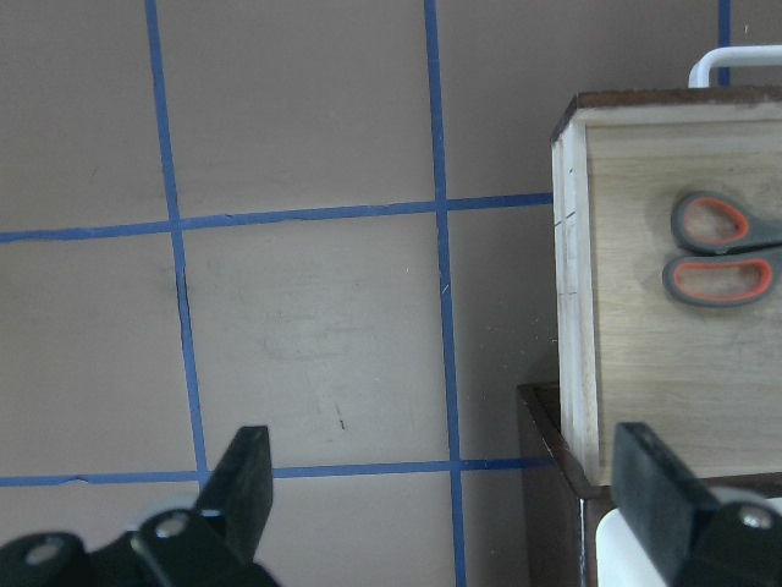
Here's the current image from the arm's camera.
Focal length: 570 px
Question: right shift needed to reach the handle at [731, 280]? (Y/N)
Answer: Y

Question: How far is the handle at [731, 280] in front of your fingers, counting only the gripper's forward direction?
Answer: approximately 23.1 centimeters

